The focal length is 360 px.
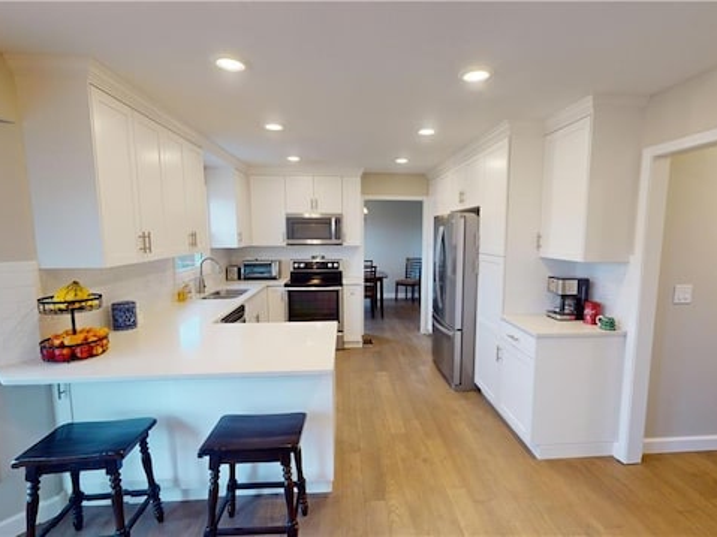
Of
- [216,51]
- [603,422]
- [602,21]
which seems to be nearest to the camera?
[602,21]

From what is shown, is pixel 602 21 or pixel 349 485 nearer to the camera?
pixel 602 21

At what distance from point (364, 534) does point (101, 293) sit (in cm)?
219

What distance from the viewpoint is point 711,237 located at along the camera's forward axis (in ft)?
7.45

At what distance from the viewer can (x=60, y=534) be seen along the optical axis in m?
1.91

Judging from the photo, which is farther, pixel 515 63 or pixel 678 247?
pixel 678 247

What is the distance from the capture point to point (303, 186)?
4700mm

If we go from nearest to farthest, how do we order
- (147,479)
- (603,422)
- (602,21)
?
1. (602,21)
2. (147,479)
3. (603,422)

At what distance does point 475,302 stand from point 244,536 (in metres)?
2.53

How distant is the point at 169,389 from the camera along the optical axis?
2.02 meters

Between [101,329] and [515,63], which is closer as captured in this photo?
[515,63]

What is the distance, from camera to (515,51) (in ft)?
5.20

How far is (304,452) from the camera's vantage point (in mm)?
2092

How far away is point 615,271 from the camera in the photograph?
7.88 ft

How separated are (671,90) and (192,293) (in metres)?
4.16

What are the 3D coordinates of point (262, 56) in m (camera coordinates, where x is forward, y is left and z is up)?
(1.68, 0.43, 0.97)

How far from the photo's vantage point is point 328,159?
4.07 meters

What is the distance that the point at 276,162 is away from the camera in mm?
4293

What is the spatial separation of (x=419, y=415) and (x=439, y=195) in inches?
110

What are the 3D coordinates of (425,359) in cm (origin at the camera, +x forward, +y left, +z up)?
(437, -82, -110)

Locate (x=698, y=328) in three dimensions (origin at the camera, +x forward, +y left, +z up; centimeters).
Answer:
(235, -229, -40)

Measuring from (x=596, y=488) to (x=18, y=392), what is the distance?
3195 mm

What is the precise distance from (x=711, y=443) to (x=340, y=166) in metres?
4.18
